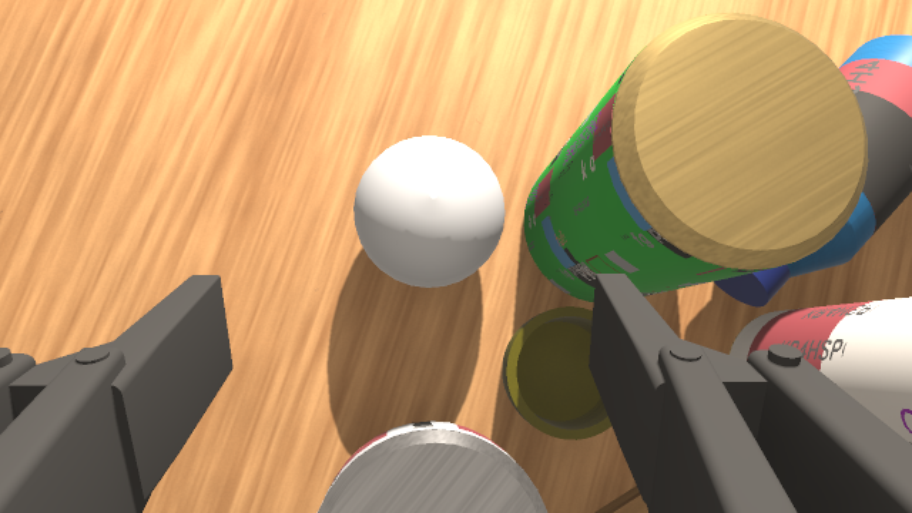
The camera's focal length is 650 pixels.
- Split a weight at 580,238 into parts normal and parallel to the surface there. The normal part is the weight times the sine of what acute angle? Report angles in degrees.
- Around 0 degrees
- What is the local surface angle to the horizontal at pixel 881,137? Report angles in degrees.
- Around 7 degrees
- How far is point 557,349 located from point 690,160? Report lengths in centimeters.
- Around 12.6 centimetres
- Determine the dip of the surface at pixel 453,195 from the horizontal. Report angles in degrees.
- Around 14 degrees
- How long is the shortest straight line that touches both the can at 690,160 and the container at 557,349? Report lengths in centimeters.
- Around 0.6 centimetres
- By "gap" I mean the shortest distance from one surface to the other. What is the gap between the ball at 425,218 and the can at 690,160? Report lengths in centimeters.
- Around 1.2 centimetres
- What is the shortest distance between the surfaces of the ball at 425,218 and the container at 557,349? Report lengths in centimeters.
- Around 2.8 centimetres
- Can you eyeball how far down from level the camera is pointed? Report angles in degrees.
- Around 80 degrees
